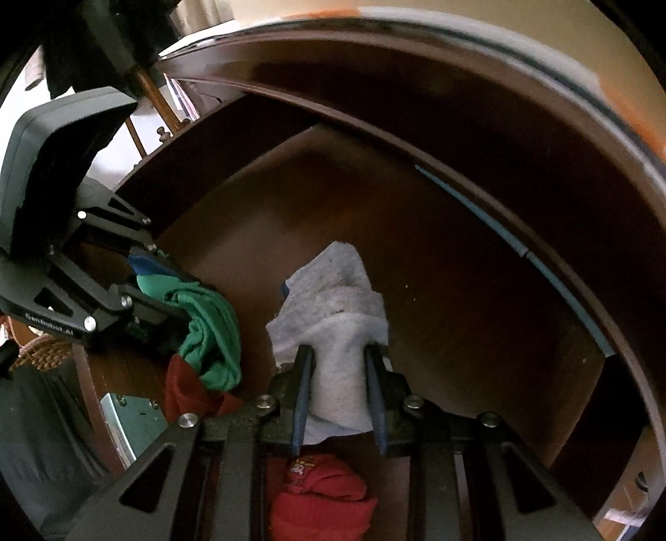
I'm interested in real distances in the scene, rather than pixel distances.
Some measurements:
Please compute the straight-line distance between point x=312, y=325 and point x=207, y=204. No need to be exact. That's roughly 25 cm.
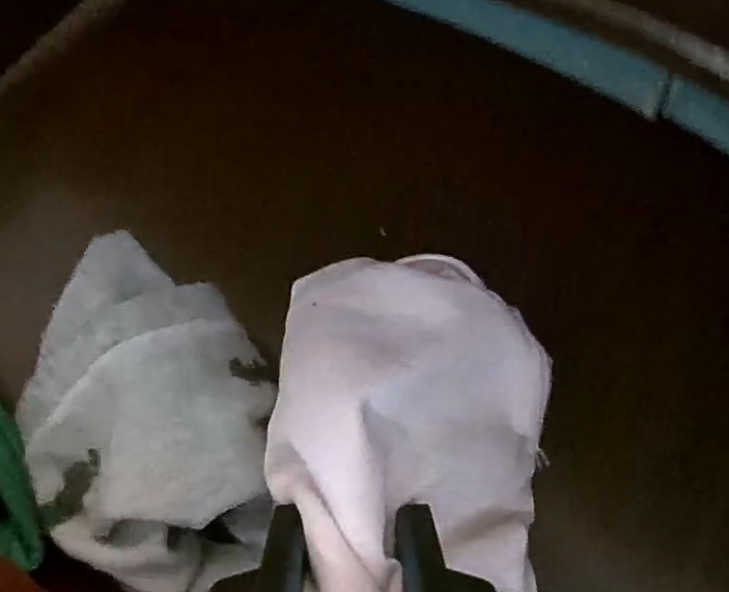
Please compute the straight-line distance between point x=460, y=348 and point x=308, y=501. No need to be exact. That's roughly 4 cm.
